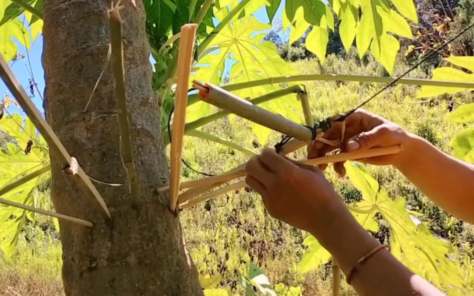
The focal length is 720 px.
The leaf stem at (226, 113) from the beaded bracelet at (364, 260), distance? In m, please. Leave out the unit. 0.368
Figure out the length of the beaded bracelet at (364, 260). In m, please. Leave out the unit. 0.076
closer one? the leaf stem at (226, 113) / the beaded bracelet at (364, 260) beaded bracelet
